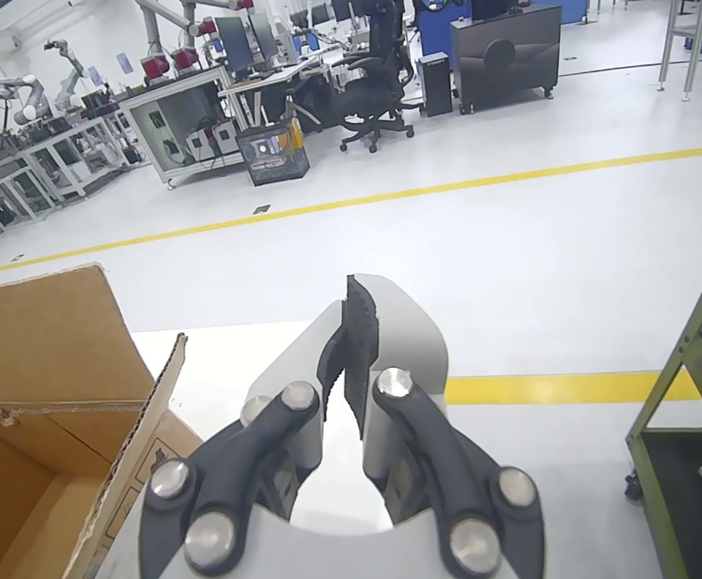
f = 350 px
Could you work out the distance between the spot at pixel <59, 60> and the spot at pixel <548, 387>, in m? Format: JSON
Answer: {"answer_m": 7.458}
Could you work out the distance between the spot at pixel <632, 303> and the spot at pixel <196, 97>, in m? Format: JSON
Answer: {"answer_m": 3.801}
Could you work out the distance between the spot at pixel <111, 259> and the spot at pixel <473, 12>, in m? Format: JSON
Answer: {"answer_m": 3.308}
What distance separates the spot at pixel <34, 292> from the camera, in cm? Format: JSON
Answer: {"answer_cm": 25.5}
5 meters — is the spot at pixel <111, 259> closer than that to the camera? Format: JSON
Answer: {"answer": true}
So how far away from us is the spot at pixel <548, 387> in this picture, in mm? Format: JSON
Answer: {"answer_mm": 1007}
